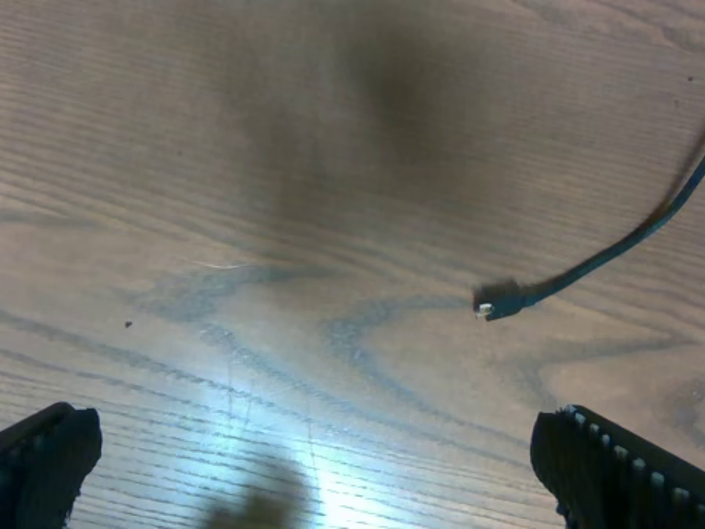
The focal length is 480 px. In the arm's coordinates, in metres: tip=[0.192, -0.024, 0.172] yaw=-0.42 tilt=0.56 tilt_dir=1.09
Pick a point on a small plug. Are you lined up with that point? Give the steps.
Small plug: pixel (498, 299)
Where the gripper would land: (305, 355)
Gap right in the image ≈ 0.114 m
Gap up in the image ≈ 0.034 m
Image right, in the arm's axes = (cos(yaw), sin(yaw)) = (cos(-0.42), sin(-0.42)) = (0.913, -0.408)
Image up, in the arm's axes = (-sin(yaw), cos(yaw)) = (0.408, 0.913)
Move = gap right · image right + gap up · image up = 0.114 · (0.913, -0.408) + 0.034 · (0.408, 0.913) = (0.118, -0.015) m
Goal = tip + move = (0.192, -0.024) + (0.118, -0.015) = (0.310, -0.039) m
Distance to move = √(0.118² + (-0.015)²) = 0.119 m
Lined up (within 0.02 m)? 0.119 ≥ 0.02, so no
